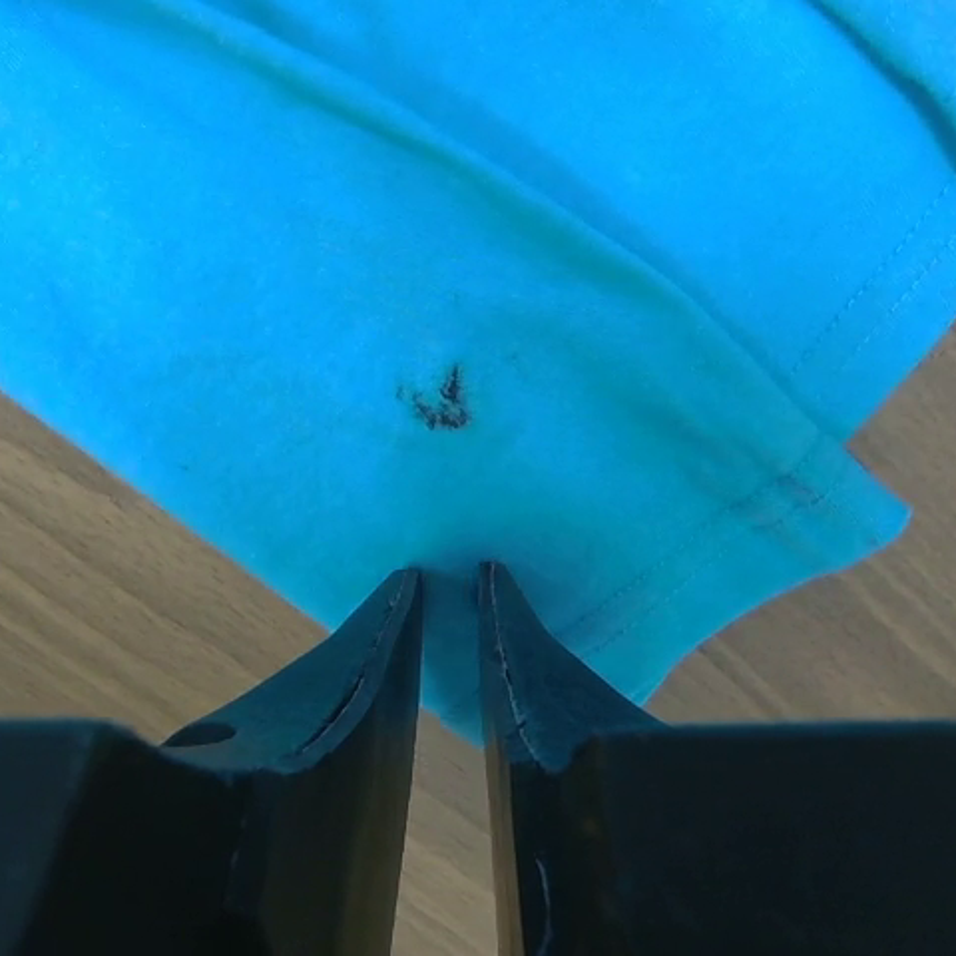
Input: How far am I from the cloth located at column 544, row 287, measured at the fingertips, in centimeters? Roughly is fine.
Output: Close to 6cm.
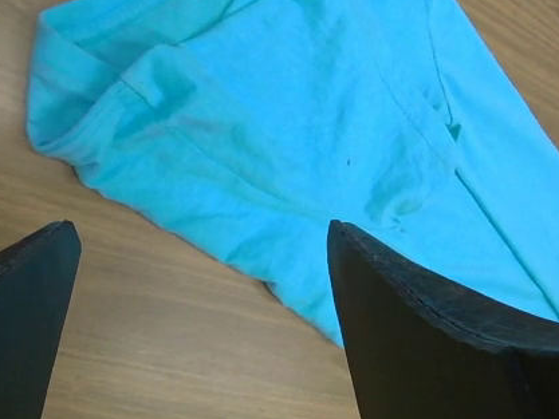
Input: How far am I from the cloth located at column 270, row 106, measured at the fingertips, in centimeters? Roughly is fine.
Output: Close to 17cm.
